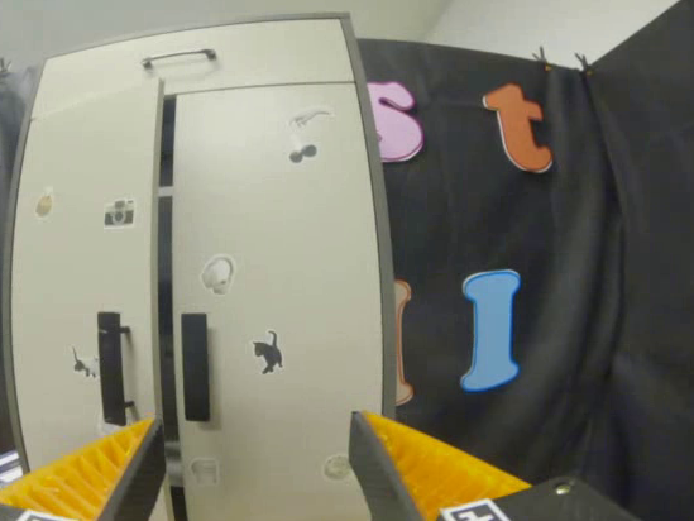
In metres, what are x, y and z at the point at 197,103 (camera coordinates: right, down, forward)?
(-0.185, -0.236, 0.466)

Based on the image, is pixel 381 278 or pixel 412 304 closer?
pixel 381 278

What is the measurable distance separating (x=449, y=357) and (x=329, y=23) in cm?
78.5

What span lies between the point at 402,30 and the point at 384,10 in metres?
0.246

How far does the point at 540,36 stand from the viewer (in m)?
1.256

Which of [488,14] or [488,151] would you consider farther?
[488,14]

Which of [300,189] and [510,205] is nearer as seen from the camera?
[300,189]

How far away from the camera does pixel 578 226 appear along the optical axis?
95.4 cm

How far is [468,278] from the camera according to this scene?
891mm

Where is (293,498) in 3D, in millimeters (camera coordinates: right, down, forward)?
(-46, 336, 423)

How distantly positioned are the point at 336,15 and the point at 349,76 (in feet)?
0.533

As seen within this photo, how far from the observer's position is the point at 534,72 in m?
1.006

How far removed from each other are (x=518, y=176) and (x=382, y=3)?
170.6cm

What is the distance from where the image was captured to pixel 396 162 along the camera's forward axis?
0.877m

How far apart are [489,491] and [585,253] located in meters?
1.049

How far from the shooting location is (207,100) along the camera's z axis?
0.469m

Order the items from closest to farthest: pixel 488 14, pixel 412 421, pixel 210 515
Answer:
pixel 210 515 → pixel 412 421 → pixel 488 14

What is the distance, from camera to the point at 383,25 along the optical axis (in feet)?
6.906

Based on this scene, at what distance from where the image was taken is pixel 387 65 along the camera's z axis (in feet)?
3.005

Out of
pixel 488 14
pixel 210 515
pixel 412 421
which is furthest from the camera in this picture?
pixel 488 14

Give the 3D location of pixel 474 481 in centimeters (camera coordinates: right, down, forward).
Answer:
(4.1, 7.0, 9.7)

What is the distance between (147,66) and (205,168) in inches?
9.56

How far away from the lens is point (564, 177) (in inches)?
37.80
